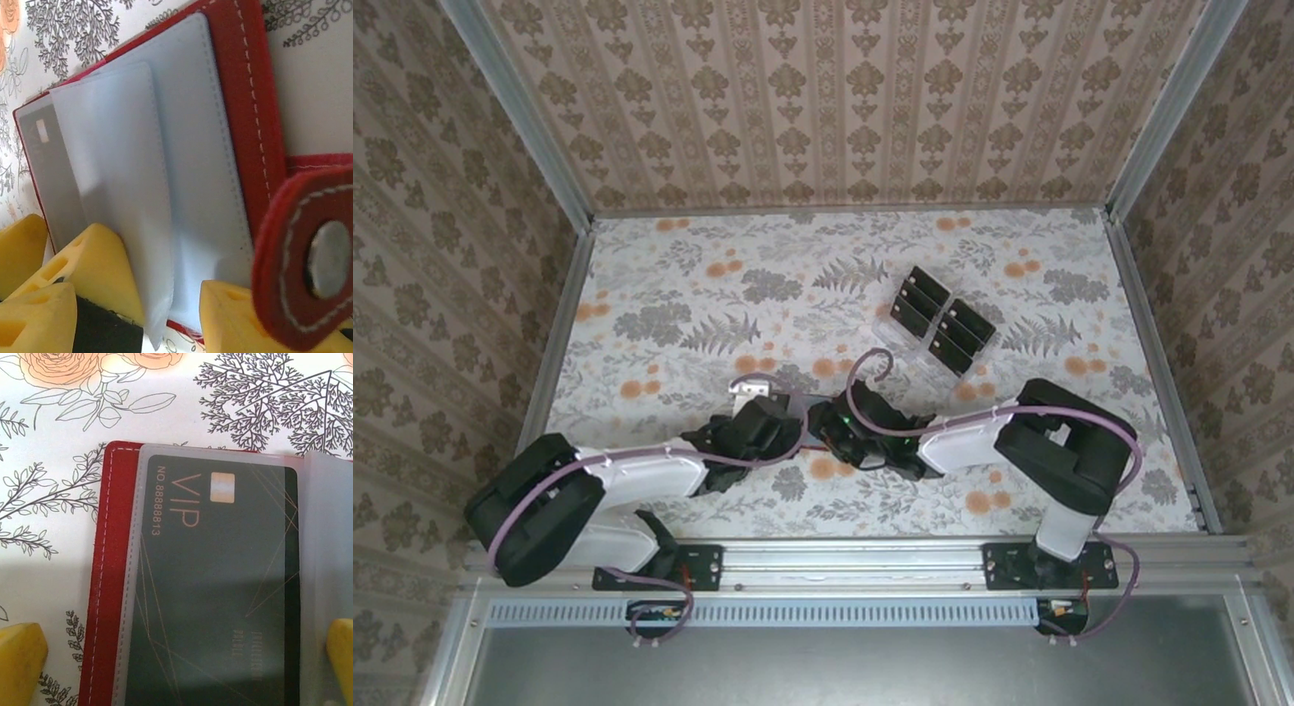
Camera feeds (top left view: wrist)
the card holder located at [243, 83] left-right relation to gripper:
right
